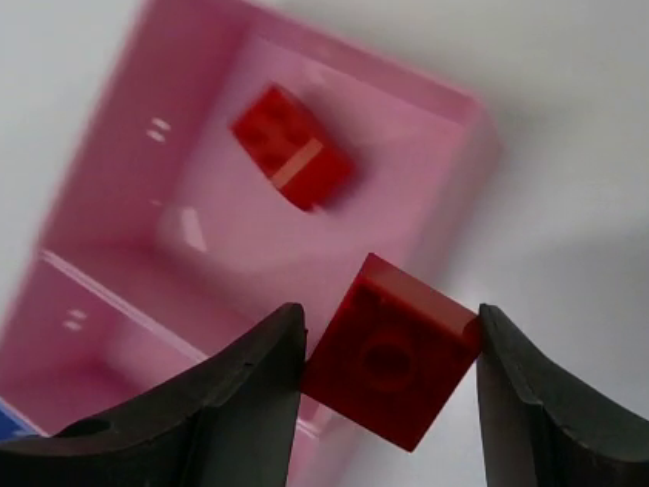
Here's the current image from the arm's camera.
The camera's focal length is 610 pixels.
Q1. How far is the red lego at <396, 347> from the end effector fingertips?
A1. 1.6 centimetres

